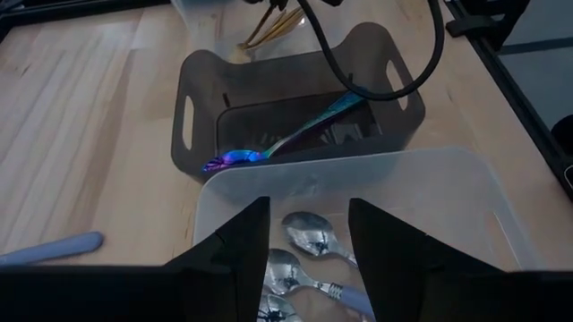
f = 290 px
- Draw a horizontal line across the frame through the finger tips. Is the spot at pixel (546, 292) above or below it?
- below
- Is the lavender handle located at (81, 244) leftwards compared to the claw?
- yes
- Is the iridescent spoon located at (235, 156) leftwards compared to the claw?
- yes
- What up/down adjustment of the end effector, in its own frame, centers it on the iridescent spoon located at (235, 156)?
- 2.9cm down
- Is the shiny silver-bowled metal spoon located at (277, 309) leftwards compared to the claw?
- yes
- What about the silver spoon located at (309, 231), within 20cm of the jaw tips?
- yes
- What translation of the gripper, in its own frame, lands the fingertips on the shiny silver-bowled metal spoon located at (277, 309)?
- 1.8cm to the left, 12.8cm down, 7.6cm forward
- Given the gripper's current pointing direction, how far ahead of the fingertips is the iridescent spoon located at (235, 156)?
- around 15.3cm
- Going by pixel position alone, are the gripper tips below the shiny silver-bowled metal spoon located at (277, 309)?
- no
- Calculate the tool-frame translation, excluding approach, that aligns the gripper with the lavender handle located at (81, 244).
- 20.8cm to the left, 11.1cm down
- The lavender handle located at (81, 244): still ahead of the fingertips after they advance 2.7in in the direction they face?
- yes
